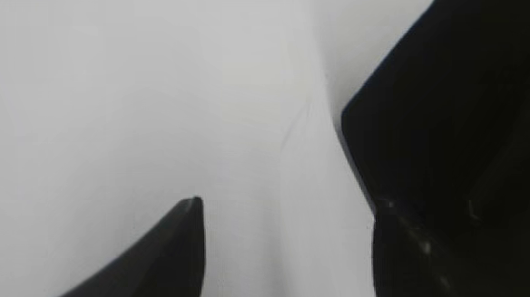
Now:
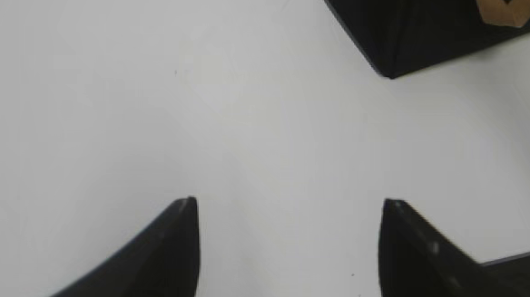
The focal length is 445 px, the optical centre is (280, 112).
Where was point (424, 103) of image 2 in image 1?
out of view
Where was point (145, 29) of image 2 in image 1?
[30, 204]
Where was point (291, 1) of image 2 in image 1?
[292, 148]
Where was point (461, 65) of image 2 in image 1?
out of view
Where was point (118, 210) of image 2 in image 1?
out of view
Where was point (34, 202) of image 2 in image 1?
out of view
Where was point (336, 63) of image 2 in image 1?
out of view
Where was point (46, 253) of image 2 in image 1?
out of view
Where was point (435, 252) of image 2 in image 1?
on the gripper
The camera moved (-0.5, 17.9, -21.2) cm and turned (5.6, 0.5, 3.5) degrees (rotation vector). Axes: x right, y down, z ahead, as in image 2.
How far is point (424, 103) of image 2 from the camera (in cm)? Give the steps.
In image 1: out of view, so can't triangulate
Depth by eye: about 42.9 cm
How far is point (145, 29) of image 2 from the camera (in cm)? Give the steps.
In image 1: (30, 204)
Lens distortion: small
Corrected for the turn = (30, 204) rotated by (-5.6, -0.5, -3.5) degrees = (26, 267)
Shift in y = 267 - 29 = 238 px
Pixels from centre = 267 - 112 = 155 px
Depth = (focal length * move down - pixels from centre * move ahead) / shift = (445 * 17.9 - 155 * (-21.2)) / 238 = (7965.5 - (-3286)) / 238 = 11251.5 / 238 = 47.3 cm
